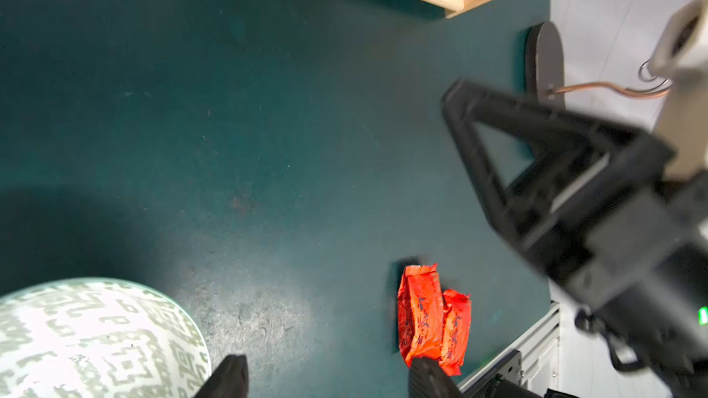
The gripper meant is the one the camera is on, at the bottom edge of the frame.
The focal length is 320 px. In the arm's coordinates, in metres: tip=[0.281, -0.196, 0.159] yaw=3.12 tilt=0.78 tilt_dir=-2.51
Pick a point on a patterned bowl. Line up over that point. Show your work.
Patterned bowl: pixel (43, 392)
Spot straight below the gripper: (193, 273)
Offset right in the picture ≈ -0.075 m
Offset up in the picture ≈ -0.043 m
Picture right, in the arm's axes = (cos(yaw), sin(yaw)) = (cos(3.12), sin(3.12)) = (-1.000, 0.022)
Picture up, in the arm's axes = (-sin(yaw), cos(yaw)) = (-0.022, -1.000)
Move = offset right · picture right + offset up · picture up = -0.075 · (-1.000, 0.022) + (-0.043) · (-0.022, -1.000) = (0.076, 0.041) m
New position = tip + move = (0.281, -0.196) + (0.076, 0.041) = (0.357, -0.155) m
Distance to move = √(0.076² + 0.041²) = 0.086 m
Already lined up (within 0.02 m)? 0.086 ≥ 0.02, so no
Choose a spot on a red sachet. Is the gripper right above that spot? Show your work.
Red sachet: pixel (420, 304)
Spot straight below the gripper: (193, 273)
Offset right in the picture ≈ 0.219 m
Offset up in the picture ≈ -0.061 m
Picture right, in the arm's axes = (cos(yaw), sin(yaw)) = (cos(3.12), sin(3.12)) = (-1.000, 0.022)
Picture up, in the arm's axes = (-sin(yaw), cos(yaw)) = (-0.022, -1.000)
Move = offset right · picture right + offset up · picture up = 0.219 · (-1.000, 0.022) + (-0.061) · (-0.022, -1.000) = (-0.218, 0.066) m
New position = tip + move = (0.281, -0.196) + (-0.218, 0.066) = (0.063, -0.130) m
Distance to move = √((-0.218)² + 0.066²) = 0.228 m
Lined up (within 0.02 m)? 0.228 ≥ 0.02, so no
